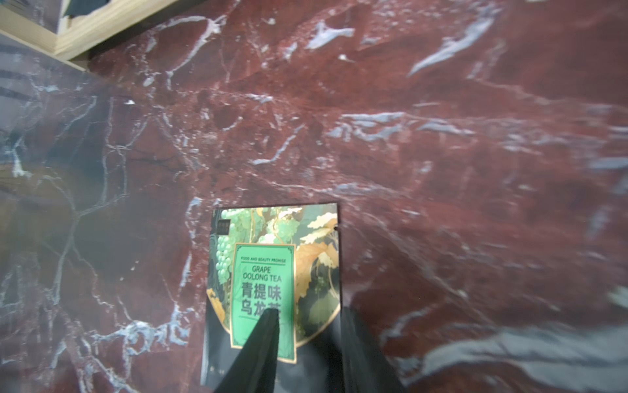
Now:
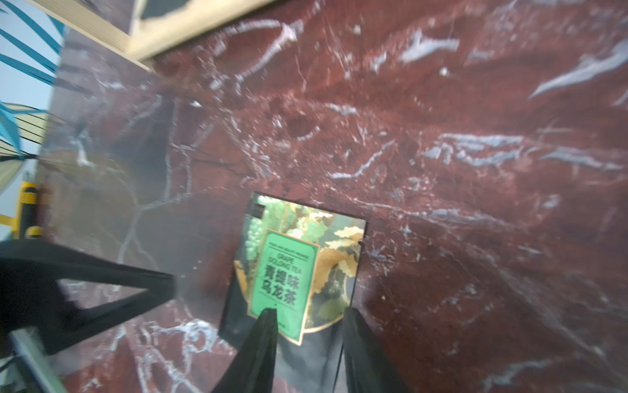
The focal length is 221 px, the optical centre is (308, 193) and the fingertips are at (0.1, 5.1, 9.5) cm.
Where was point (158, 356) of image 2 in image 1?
[99, 365]
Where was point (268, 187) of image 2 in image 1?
[198, 180]
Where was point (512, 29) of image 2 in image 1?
[393, 16]
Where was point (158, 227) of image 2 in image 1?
[96, 232]
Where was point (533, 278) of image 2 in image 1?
[414, 237]
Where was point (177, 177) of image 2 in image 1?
[114, 178]
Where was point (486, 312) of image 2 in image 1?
[380, 273]
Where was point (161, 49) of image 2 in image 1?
[91, 48]
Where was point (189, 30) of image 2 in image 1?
[117, 27]
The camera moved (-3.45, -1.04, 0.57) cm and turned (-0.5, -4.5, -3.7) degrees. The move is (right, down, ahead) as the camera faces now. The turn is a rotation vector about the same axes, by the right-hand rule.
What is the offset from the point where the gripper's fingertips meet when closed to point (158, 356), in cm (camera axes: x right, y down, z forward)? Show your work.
Same point in image 1: (99, 365)
Lens distortion: small
With the camera's turn undone = (99, 365) rotated by (0.5, 4.5, 3.7) degrees = (121, 338)
Shift in x = 121 - 158 = -37 px
Pixels from centre = 121 - 308 = -187 px
Depth = (focal length * move right - pixels from centre * move ahead) / shift = (221 * (-3.45) - (-187) * 0.57) / (-37) = (-762.45 - (-106.59)) / (-37) = -655.86 / (-37) = 17.7 cm
Right of the camera ~ -12.1 cm
Down from the camera ~ 12.2 cm
Offset = (right, down, depth) - fingertips = (-12.1, 12.2, 17.7) - (0.1, 5.1, 9.5) = (-12.2, 7.1, 8.2) cm
Is that point where the fingertips would close? no
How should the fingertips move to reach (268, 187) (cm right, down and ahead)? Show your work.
Same point in image 1: (198, 180)
Lens distortion: small
With the camera's turn undone = (198, 180) rotated by (0.5, 4.5, 3.7) degrees = (220, 172)
Shift in x = 220 - 268 = -48 px
Pixels from centre = 220 - 308 = -88 px
Depth = (focal length * move right - pixels from centre * move ahead) / shift = (221 * (-3.45) - (-88) * 0.57) / (-48) = (-762.45 - (-50.16)) / (-48) = -712.29 / (-48) = 14.8 cm
Right of the camera = (x - centre x) * depth / focal length = (268 - 308) * 14.8 / 221 = -2.7 cm
Down from the camera = (y - centre y) * depth / focal length = (187 - 193) * 14.8 / 221 = -0.4 cm
Offset = (right, down, depth) - fingertips = (-2.7, -0.4, 14.8) - (0.1, 5.1, 9.5) = (-2.8, -5.5, 5.3) cm
Is that point where the fingertips would close? no
